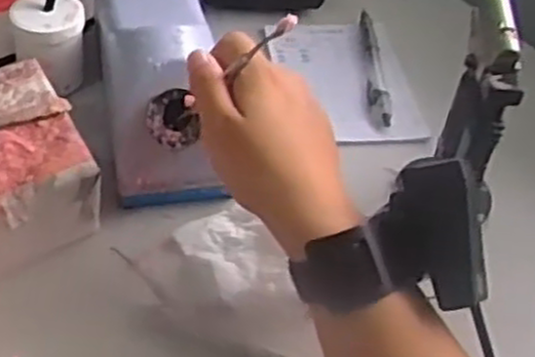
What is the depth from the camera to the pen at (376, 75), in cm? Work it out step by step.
Edges: (367, 12), (381, 127)
Real size across the line of sight ≈ 9.5 cm
Size in the image = √((381 − 367)² + (127 − 12)²) = 116 px
Focal length ≈ 780 px
Distance = focal length × real size / size in the image = 780 × 9.5 / 116 = 63.9 cm
